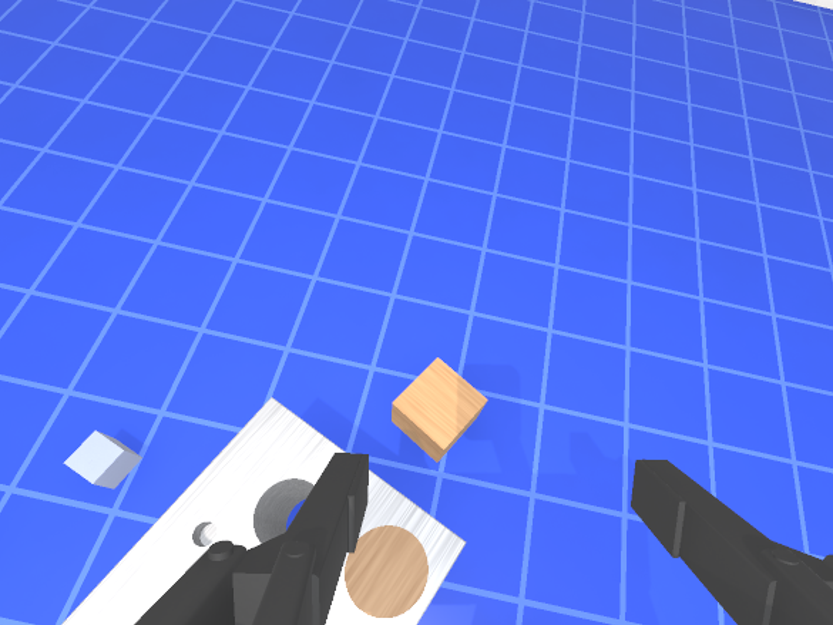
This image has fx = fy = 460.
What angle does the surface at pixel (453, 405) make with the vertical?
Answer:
90°
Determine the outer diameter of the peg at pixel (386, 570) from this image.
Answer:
2.9 centimeters
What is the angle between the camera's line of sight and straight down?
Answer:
29°
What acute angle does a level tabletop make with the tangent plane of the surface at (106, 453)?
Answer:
0°
